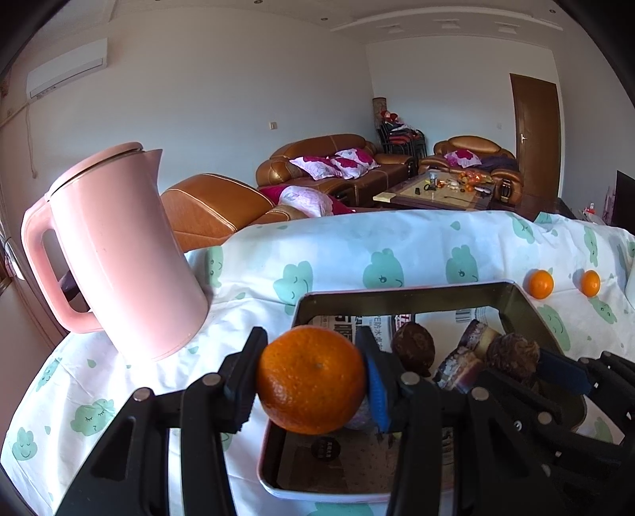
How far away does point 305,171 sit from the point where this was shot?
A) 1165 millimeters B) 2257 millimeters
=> B) 2257 millimeters
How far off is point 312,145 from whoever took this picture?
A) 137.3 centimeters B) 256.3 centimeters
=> B) 256.3 centimeters
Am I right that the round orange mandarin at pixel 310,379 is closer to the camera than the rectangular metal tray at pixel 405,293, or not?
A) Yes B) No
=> A) Yes
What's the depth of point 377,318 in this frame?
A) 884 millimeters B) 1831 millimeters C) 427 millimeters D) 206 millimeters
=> D) 206 millimeters
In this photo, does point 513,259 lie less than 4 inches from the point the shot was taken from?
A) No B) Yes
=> A) No
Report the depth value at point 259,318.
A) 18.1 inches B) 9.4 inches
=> B) 9.4 inches
